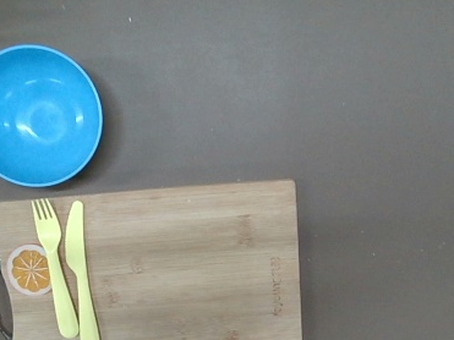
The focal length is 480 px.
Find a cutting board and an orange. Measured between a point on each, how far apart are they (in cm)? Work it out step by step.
Cutting board: pixel (193, 264), depth ≈ 52.5 cm
Orange: pixel (27, 264), depth ≈ 52.0 cm
Gap in the image plane ≈ 18.3 cm
Depth gap = 52.5 - 52.0 = 0.5 cm
Total distance = √(gap in the image plane² + depth gap²) = √(18.3² + 0.5²) = 18.3 cm
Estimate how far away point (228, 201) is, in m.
0.513
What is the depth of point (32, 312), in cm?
53.2
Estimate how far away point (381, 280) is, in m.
0.544
